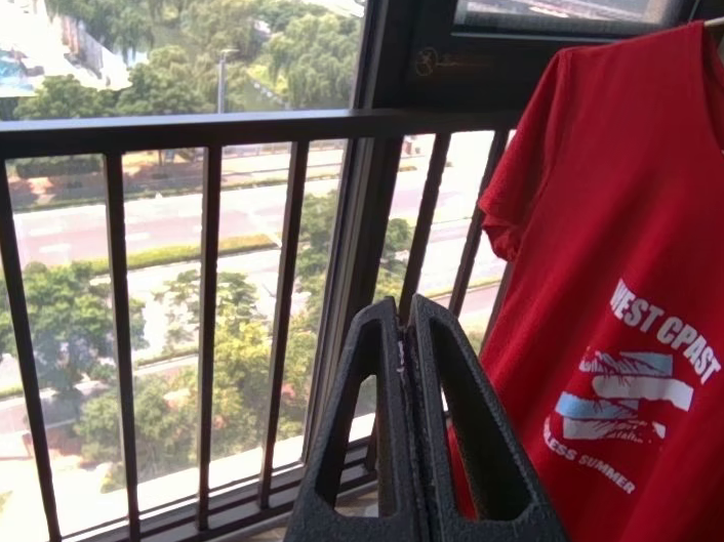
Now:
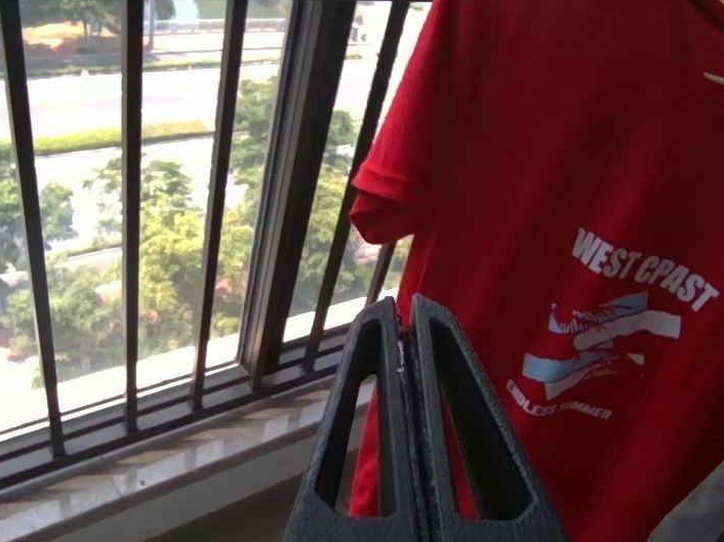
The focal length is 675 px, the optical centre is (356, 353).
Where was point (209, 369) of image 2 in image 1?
[276, 469]
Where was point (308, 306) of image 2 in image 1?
[369, 404]
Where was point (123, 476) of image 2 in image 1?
out of view
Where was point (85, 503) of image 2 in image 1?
out of view
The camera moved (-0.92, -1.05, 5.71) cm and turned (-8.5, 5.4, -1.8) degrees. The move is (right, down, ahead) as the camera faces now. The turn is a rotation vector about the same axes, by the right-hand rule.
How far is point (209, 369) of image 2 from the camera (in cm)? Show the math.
In image 1: (276, 469)
Lens distortion: small
Without the rotation = (276, 469) rotated by (8.5, -5.4, 1.8) degrees = (210, 365)
Disparity in y = 365 - 369 = -4 px, too small to triangulate
Depth ≈ 127.3 cm
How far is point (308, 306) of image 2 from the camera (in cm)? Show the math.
In image 1: (369, 404)
Lens distortion: small
Without the rotation = (369, 404) rotated by (8.5, -5.4, 1.8) degrees = (305, 303)
Disparity in x = 305 - 308 = -3 px, too small to triangulate
Depth ≈ 131.7 cm
